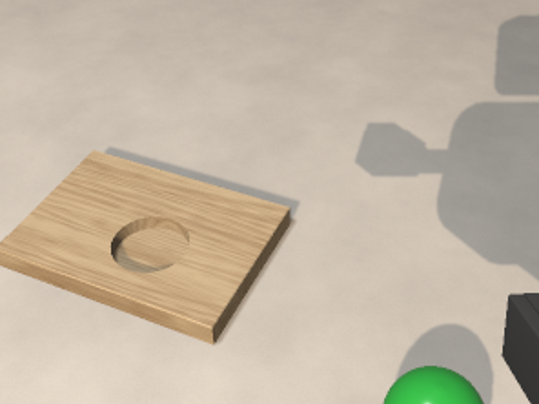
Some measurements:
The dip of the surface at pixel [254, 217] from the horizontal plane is 0°.
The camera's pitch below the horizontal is 42°.
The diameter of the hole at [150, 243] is 3.9cm.
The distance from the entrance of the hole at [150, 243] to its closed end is 0.8cm.
